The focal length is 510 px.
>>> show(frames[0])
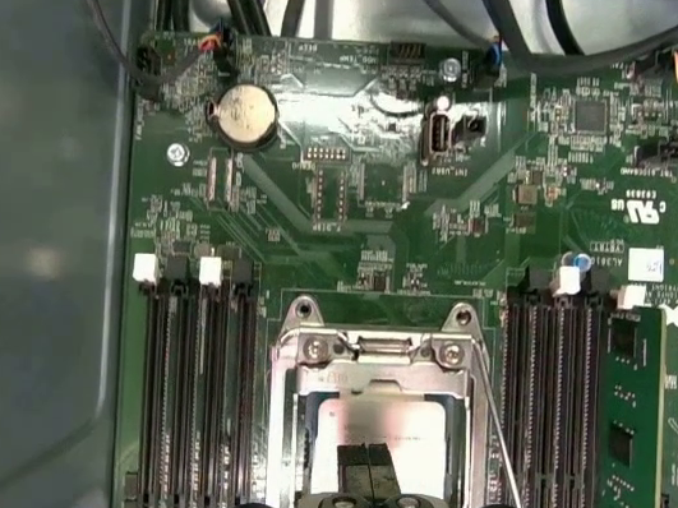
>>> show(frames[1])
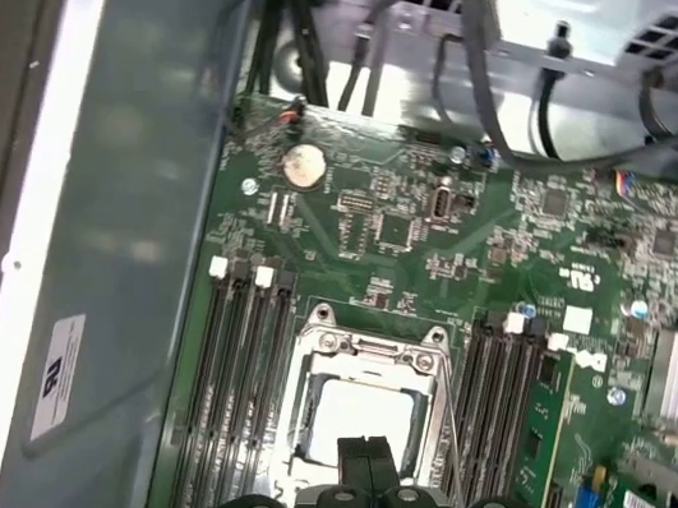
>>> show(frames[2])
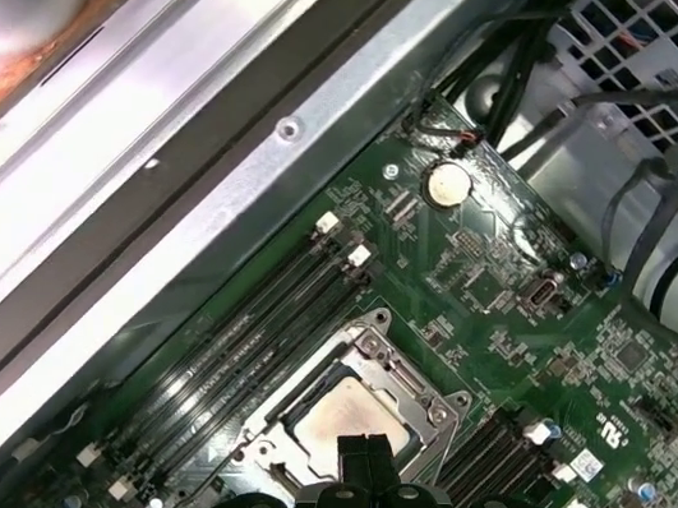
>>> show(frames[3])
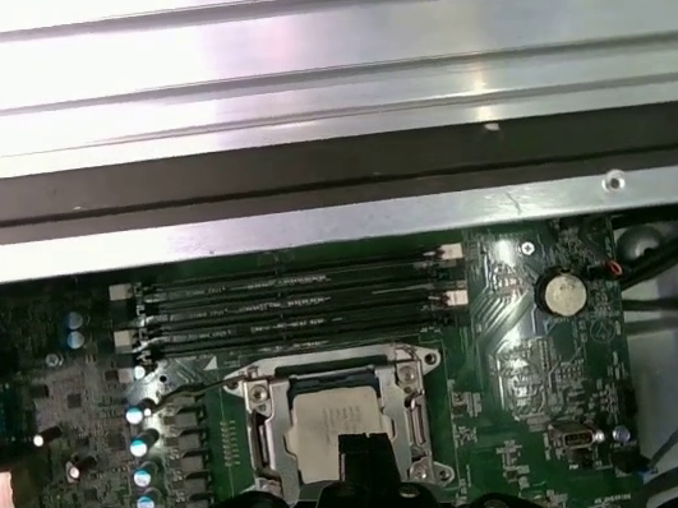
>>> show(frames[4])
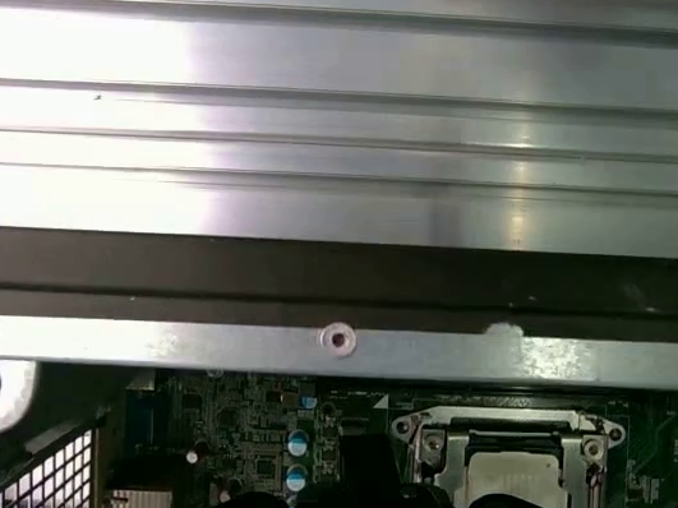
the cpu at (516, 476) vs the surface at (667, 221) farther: The surface at (667, 221)
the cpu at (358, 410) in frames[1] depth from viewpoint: 23.2 cm
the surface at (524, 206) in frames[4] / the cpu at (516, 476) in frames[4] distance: 12.5 cm
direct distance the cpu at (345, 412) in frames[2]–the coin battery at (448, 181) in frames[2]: 11.8 cm
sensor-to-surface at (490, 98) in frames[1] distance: 19.0 cm
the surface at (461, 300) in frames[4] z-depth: 6.9 cm
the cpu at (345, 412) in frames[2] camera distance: 23.2 cm
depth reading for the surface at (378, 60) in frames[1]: 26.0 cm
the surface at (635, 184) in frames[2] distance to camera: 26.1 cm
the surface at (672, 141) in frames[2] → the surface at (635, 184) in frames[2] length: 2.8 cm
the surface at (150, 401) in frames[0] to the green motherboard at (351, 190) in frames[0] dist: 10.0 cm
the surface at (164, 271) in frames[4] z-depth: 6.8 cm
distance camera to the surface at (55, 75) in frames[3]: 26.1 cm
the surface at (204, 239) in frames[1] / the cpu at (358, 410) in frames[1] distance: 10.7 cm
